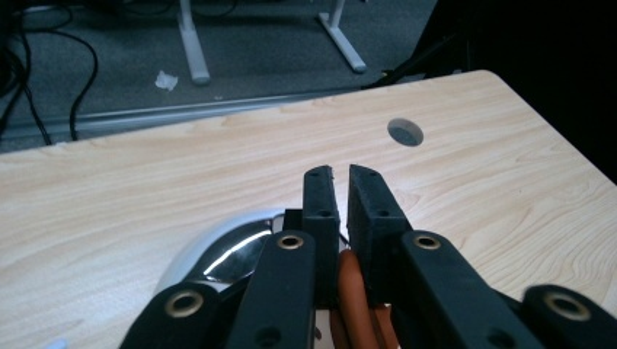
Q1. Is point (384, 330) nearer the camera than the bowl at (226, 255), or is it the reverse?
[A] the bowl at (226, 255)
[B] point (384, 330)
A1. B

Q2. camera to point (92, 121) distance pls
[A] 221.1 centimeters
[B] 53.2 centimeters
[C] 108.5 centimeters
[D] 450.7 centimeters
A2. C

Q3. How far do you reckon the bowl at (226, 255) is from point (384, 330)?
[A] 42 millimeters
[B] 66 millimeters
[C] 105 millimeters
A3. C

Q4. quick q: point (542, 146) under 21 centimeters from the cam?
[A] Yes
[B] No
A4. B

